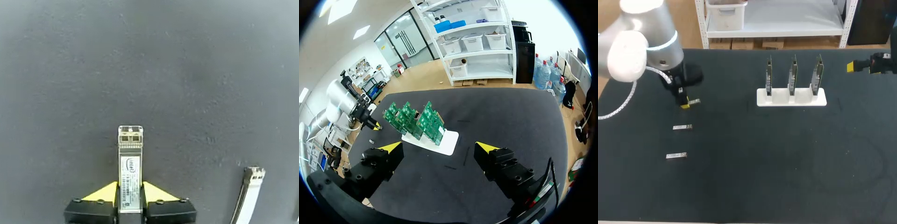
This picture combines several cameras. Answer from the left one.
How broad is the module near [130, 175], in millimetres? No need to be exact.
Maybe 14 mm.
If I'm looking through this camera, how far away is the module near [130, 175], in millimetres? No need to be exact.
97 mm.
